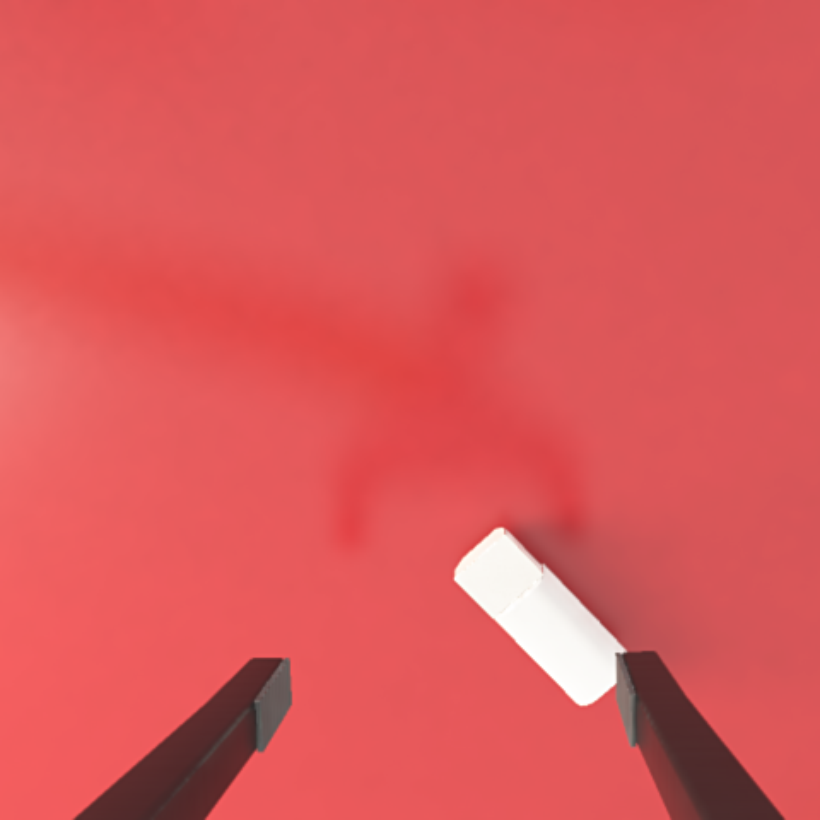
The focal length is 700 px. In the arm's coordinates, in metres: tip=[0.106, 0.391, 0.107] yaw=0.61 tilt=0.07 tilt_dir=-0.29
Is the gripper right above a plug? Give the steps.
Plug: pixel (540, 615)
Where the gripper would land: (458, 586)
Offset right in the picture ≈ 0.024 m
Offset up in the picture ≈ -0.004 m
Picture right, in the arm's axes = (cos(yaw), sin(yaw)) = (cos(0.61), sin(0.61)) = (0.820, 0.573)
Picture up, in the arm's axes = (-sin(yaw), cos(yaw)) = (-0.573, 0.820)
Move = offset right × picture right + offset up × picture up = 0.024 × (0.820, 0.573) + (-0.004) × (-0.573, 0.820) = (0.022, 0.010) m
Goal = tip + move = (0.106, 0.391) + (0.022, 0.010) = (0.128, 0.401) m
Length of the move = √(0.022² + 0.010²) = 0.024 m
Lined up (within 0.02 m)? 0.024 ≥ 0.02, so no
